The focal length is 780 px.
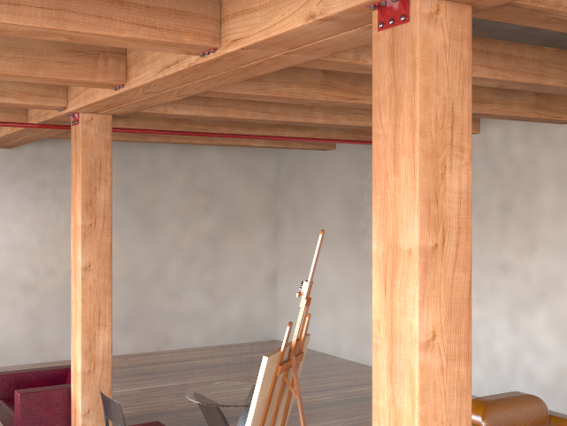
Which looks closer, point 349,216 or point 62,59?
point 62,59

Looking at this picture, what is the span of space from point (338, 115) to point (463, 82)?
5098 millimetres

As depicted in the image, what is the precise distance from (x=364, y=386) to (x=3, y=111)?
5415 millimetres

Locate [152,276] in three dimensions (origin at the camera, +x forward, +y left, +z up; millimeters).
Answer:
(12173, 2044, -993)

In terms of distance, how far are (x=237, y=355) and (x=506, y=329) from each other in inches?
174

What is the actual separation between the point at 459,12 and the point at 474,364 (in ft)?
22.9

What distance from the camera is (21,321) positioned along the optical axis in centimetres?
1113

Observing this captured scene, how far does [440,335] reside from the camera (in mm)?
3147

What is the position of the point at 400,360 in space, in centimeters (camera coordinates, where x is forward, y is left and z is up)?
(318, -47, -59)

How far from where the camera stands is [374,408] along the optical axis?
3.32m

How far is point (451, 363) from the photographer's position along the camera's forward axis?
3.18 m

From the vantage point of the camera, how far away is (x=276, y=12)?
3.77 meters

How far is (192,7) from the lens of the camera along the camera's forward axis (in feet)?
13.7

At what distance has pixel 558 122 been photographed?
817 cm

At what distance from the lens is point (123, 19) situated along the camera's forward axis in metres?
3.97

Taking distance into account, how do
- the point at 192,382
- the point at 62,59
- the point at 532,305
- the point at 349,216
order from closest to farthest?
1. the point at 62,59
2. the point at 532,305
3. the point at 192,382
4. the point at 349,216

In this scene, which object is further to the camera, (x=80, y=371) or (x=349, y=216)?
(x=349, y=216)

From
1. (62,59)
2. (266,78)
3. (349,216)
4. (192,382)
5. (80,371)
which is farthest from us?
(349,216)

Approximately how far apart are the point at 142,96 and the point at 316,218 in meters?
6.71

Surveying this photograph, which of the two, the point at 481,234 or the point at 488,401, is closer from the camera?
the point at 488,401

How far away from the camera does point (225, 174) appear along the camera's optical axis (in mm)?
12831

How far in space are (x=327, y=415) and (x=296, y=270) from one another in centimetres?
450

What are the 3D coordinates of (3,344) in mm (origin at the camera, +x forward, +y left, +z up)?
(10994, 3972, -1854)
